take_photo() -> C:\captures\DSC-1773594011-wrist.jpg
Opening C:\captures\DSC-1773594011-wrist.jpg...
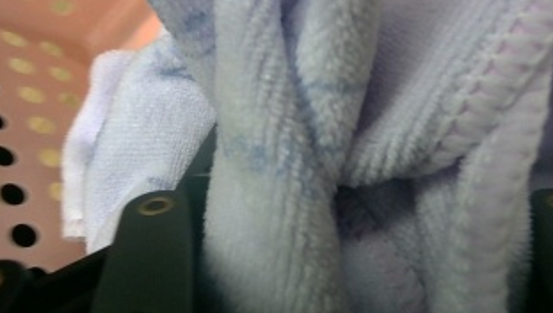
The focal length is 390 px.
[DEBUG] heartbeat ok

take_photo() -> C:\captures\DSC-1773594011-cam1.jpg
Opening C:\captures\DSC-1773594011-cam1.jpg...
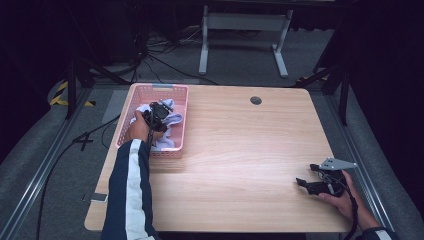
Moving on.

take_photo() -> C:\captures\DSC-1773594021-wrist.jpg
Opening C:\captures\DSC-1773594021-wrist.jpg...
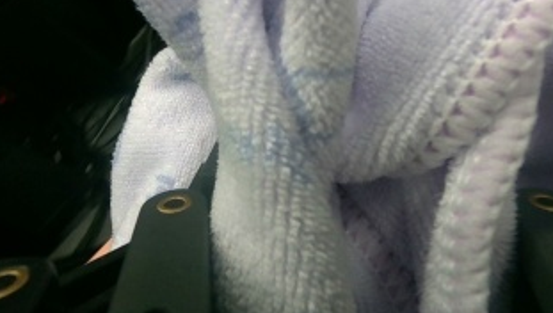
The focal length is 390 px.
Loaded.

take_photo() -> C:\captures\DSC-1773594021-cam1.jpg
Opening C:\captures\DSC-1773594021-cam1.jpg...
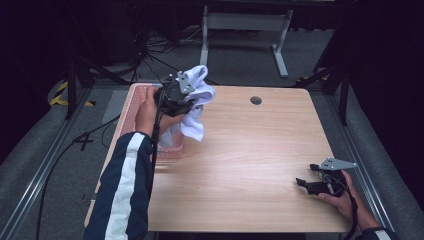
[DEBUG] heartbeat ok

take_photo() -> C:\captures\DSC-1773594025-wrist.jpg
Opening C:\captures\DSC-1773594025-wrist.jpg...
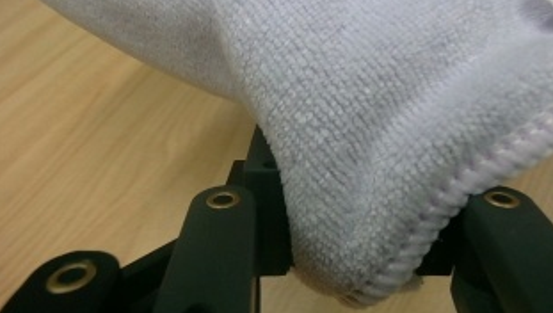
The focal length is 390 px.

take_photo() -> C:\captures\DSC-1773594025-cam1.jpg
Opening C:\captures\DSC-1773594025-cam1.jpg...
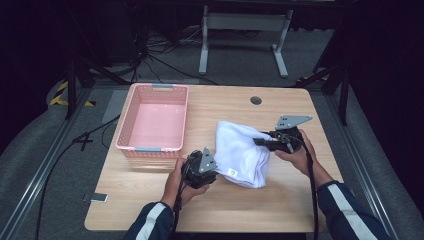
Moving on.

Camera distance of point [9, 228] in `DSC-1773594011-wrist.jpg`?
~12.7 centimeters
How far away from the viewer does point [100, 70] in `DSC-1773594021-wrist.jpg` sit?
~179.8 centimeters
